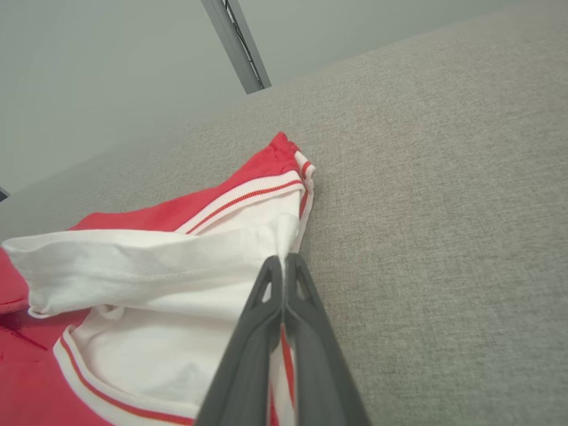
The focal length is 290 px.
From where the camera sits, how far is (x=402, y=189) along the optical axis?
16.7 centimetres

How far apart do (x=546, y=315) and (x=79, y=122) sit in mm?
1000

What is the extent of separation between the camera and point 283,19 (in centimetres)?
59.7

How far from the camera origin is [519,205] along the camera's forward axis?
5.41 inches

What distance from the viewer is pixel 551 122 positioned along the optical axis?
166 mm

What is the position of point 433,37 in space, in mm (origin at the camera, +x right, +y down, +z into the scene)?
(154, -181, 314)

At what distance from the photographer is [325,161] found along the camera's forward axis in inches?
8.11

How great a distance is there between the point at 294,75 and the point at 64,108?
0.62 meters

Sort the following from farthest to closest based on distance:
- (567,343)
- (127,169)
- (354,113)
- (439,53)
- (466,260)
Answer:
(127,169)
(439,53)
(354,113)
(466,260)
(567,343)

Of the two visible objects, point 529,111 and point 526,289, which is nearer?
point 526,289

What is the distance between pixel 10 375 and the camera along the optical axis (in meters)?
0.16

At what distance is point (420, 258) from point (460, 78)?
0.17m

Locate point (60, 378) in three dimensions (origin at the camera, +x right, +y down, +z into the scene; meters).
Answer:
(-0.119, 0.088, 0.143)

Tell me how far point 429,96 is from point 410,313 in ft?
0.56

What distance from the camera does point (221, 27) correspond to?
0.63 meters

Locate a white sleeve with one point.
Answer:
(137, 264)

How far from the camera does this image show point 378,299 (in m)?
0.13

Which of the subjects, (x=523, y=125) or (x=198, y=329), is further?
(x=523, y=125)
